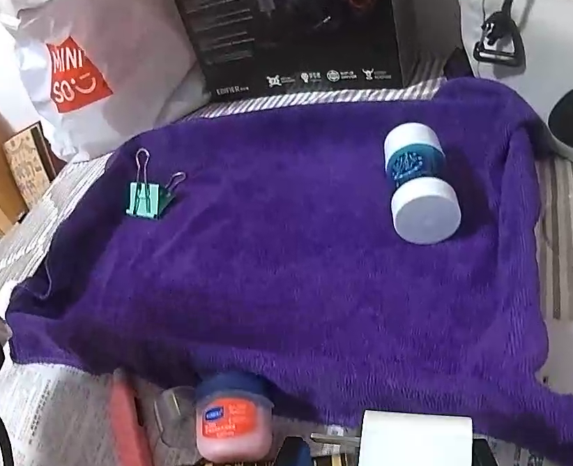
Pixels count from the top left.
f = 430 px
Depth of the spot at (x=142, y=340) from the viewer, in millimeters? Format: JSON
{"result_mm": 199}
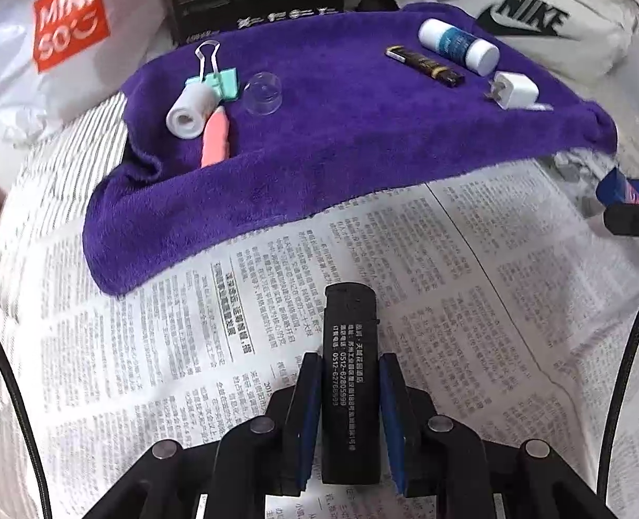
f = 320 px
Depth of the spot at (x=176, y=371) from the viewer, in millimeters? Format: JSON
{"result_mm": 125}
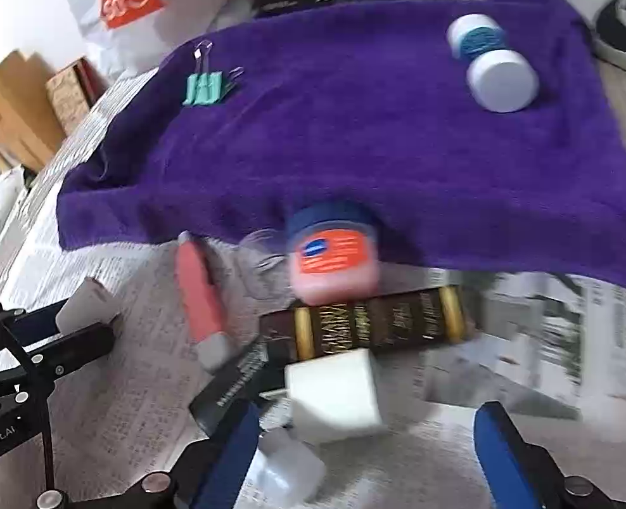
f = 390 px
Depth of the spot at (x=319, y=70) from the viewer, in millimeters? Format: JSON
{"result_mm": 273}
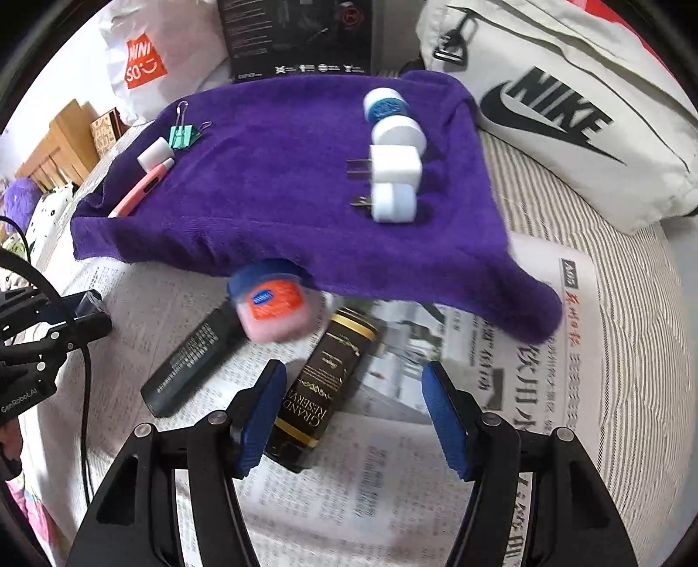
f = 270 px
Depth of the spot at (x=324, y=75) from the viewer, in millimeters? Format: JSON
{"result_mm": 199}
